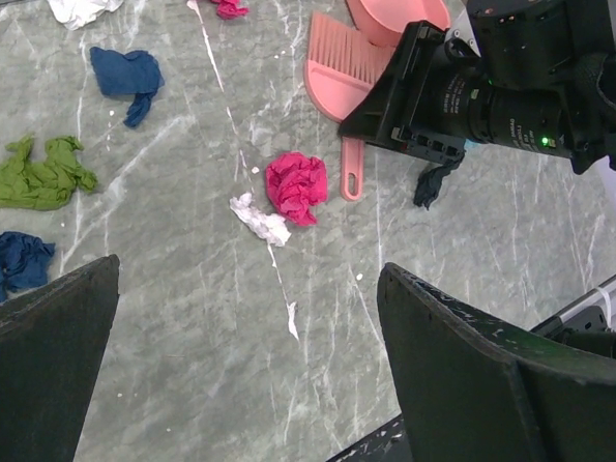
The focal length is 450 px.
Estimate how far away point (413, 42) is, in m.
0.35
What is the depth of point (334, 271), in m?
0.42
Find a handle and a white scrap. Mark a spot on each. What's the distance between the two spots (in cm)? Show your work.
Handle: at (349, 153), depth ≈ 44.8 cm
White scrap: at (267, 226), depth ≈ 38.1 cm
Gap across the image ≈ 10.9 cm
Depth gap = 44.8 − 38.1 = 6.7 cm
Distance = √(gap across the image² + depth gap²) = √(10.9² + 6.7²) = 12.8 cm
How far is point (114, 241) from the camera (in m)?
0.33
